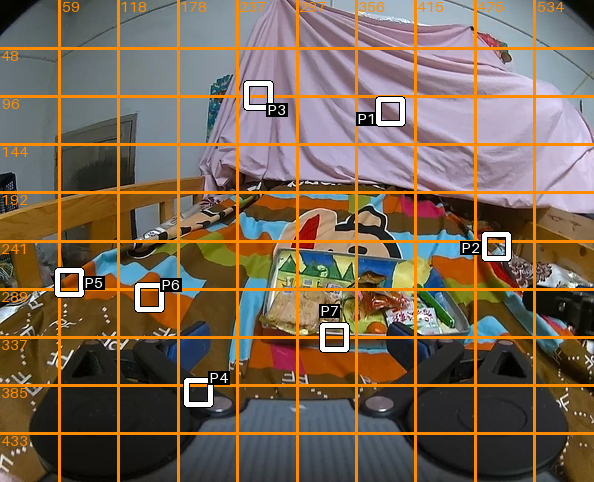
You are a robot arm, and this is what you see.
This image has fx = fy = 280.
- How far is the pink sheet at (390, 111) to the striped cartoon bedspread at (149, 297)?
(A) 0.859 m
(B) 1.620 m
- A
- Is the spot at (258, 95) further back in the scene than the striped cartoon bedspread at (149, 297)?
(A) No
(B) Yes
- B
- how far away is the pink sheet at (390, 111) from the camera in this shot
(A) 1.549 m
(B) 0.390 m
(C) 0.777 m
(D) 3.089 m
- C
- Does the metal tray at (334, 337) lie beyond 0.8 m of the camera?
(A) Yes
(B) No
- B
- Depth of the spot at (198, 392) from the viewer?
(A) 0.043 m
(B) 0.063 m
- B
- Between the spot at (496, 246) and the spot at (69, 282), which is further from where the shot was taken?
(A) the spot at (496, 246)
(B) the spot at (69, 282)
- A
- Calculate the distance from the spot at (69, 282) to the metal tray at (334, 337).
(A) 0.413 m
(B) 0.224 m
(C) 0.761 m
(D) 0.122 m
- A
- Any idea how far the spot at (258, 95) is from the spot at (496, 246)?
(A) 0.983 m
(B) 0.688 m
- A
